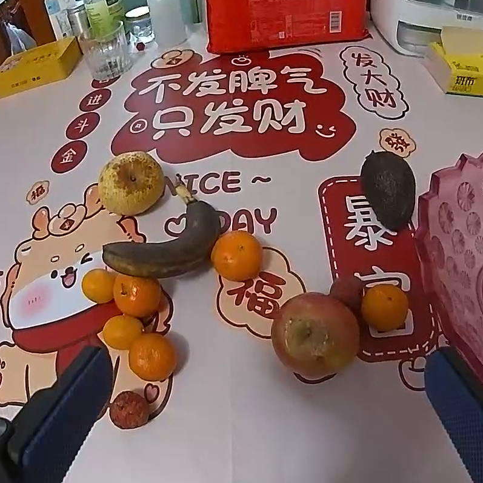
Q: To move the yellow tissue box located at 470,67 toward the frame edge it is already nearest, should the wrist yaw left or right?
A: left
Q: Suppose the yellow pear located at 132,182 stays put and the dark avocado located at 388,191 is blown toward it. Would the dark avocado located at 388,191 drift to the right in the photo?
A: no
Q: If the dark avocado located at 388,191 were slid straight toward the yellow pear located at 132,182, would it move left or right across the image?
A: left
